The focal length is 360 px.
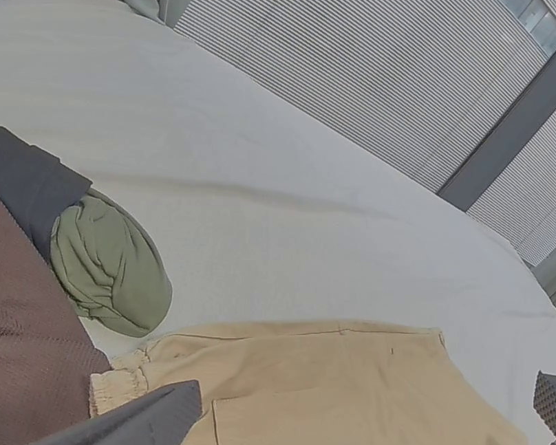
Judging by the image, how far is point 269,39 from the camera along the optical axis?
1.12 meters

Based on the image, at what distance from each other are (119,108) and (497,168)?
138.4 centimetres

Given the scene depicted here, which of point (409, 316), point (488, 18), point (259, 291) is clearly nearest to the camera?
point (259, 291)

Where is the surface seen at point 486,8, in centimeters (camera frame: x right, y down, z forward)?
(73.6, -80.0, 103.3)

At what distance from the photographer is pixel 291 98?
124.5 cm

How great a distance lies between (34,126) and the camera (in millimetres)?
388

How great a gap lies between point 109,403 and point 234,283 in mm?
223

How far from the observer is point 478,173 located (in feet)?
4.35

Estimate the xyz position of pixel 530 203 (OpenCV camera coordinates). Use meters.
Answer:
(1.174, -0.081, 1.406)

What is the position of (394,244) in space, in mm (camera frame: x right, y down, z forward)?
(238, 47, 709)

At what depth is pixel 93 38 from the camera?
2.098 ft

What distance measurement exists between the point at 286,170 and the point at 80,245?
453 mm

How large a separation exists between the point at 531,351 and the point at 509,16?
47.37 inches

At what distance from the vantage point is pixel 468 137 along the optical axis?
1.35 m

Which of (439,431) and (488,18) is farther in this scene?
(488,18)

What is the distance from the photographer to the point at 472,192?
1362mm

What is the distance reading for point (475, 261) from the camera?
3.093ft

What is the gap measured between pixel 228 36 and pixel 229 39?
0.01 metres

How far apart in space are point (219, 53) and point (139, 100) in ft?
2.22

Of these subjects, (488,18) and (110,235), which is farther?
(488,18)

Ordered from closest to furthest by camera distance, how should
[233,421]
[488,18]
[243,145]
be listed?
[233,421]
[243,145]
[488,18]

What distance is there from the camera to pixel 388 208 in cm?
85.8

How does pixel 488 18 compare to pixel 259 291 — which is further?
pixel 488 18
